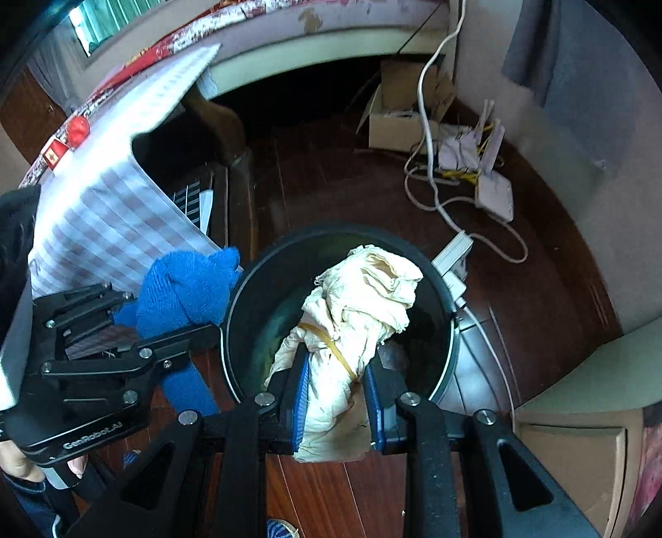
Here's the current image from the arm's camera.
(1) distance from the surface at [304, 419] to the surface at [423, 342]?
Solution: Around 21.8 centimeters.
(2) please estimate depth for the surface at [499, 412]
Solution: Around 36.1 centimeters.
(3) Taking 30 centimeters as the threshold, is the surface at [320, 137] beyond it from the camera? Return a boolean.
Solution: True
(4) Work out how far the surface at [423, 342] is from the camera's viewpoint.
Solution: Around 26.8 centimeters.
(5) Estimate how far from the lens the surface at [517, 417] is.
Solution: Around 32.9 centimeters.
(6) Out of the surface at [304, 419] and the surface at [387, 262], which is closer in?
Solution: The surface at [304, 419].
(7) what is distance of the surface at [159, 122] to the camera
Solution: Around 14.9 centimeters.
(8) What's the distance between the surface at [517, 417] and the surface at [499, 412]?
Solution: Around 4.0 centimeters.
